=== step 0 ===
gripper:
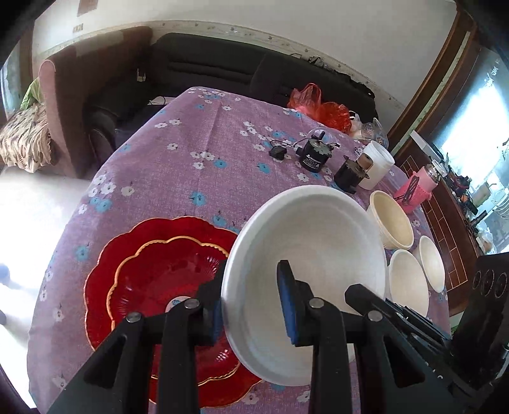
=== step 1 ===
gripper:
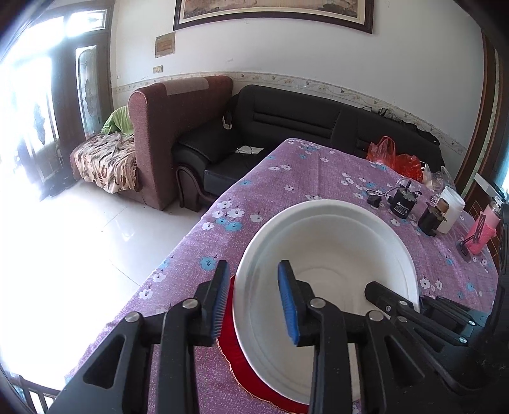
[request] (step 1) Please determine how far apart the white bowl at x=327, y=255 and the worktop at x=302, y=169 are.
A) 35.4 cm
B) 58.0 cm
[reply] A
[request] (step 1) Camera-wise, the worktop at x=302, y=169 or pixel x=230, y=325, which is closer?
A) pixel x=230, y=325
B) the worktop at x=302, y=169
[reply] A
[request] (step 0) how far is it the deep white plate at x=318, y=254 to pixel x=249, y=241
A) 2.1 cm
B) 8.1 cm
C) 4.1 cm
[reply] B
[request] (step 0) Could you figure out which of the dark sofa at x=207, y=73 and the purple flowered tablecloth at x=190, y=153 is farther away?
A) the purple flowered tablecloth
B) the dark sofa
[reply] B
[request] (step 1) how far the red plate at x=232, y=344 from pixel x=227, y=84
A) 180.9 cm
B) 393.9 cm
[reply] A
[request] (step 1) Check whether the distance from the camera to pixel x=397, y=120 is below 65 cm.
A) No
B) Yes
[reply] A
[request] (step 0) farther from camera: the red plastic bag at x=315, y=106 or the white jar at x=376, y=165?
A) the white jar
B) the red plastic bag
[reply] B
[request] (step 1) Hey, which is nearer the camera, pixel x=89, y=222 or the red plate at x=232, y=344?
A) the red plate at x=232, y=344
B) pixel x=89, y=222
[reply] A
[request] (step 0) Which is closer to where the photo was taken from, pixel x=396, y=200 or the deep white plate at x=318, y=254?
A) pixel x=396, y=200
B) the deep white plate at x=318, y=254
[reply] B
